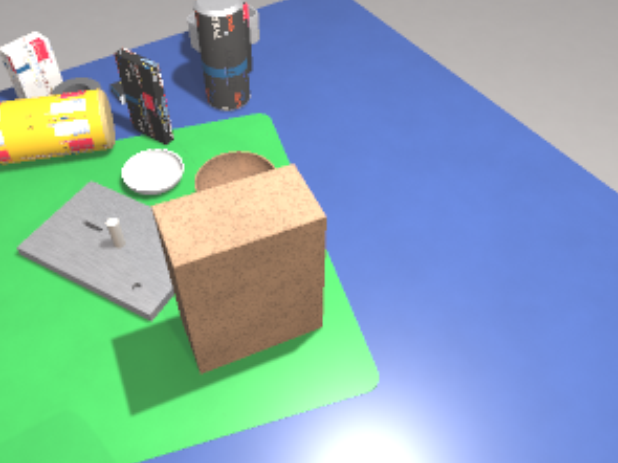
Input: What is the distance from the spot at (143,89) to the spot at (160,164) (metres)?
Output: 0.083
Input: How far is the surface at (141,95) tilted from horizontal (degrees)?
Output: 90
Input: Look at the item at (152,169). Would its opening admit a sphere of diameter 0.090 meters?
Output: no
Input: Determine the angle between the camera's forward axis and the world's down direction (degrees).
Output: 40
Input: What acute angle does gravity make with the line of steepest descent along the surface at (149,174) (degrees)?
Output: 89
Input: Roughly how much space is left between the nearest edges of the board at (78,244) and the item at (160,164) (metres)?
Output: 0.010
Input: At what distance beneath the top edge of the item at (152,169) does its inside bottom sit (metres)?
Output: 0.012
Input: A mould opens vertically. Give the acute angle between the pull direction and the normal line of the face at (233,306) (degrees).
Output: 90
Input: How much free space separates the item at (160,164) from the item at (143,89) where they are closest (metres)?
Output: 0.021
